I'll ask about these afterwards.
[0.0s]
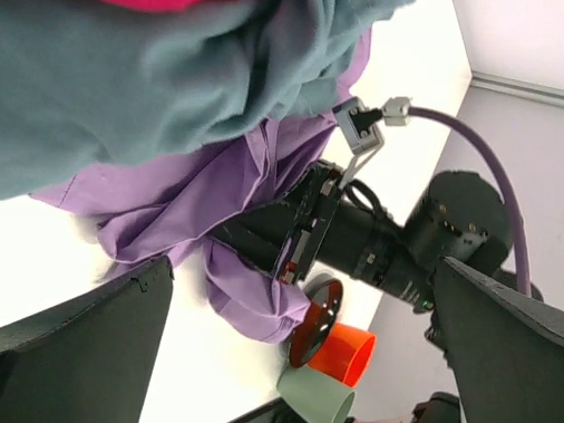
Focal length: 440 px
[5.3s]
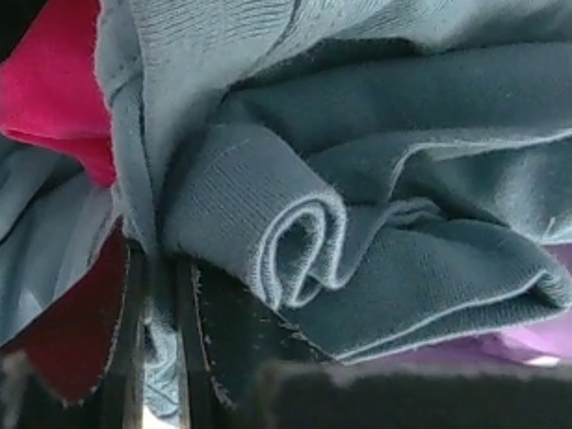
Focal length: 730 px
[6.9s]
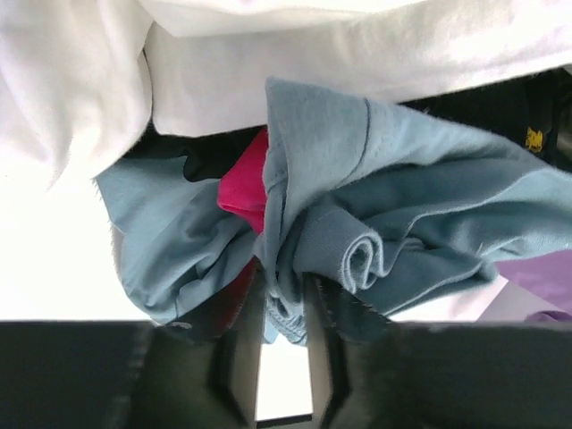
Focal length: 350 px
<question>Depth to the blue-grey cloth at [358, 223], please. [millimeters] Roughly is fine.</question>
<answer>114 mm</answer>
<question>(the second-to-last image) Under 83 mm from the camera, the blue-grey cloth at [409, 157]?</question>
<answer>no</answer>
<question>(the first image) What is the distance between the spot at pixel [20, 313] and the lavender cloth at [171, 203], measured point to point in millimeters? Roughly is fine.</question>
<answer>120 mm</answer>
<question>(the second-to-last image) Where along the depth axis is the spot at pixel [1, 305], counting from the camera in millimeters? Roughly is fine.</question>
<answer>261 mm</answer>
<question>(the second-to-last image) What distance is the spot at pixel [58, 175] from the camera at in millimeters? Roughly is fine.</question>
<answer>259 mm</answer>
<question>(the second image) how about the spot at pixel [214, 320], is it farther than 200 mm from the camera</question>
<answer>no</answer>
